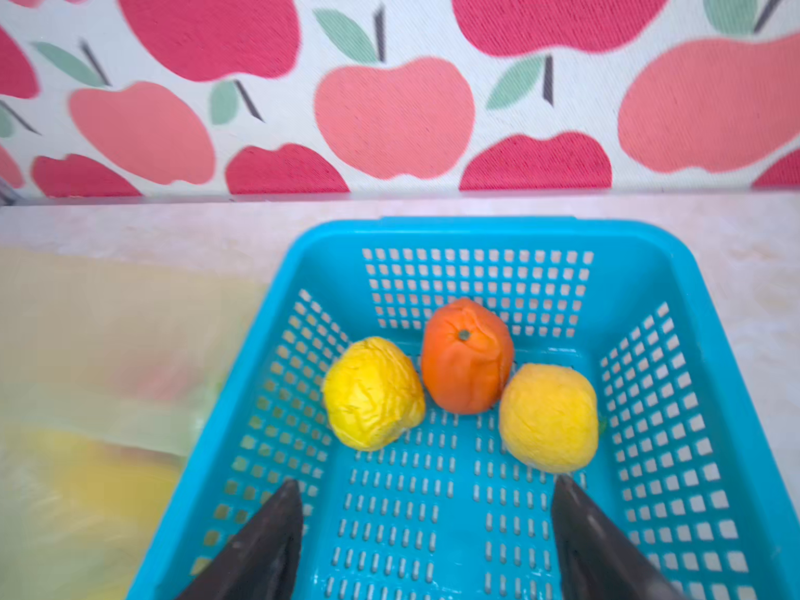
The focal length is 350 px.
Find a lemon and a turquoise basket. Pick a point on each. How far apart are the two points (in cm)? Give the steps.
Lemon: pixel (373, 391), depth ≈ 22.7 cm
Turquoise basket: pixel (428, 538), depth ≈ 23.2 cm
Difference in the image plane ≈ 9.9 cm
Depth difference = 23.2 - 22.7 = 0.5 cm
Total distance = sqrt(difference in the image plane^2 + depth difference^2) = sqrt(9.9^2 + 0.5^2) = 9.9 cm
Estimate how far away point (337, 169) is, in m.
0.461
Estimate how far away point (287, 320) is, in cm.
23.3
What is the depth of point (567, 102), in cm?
36.8
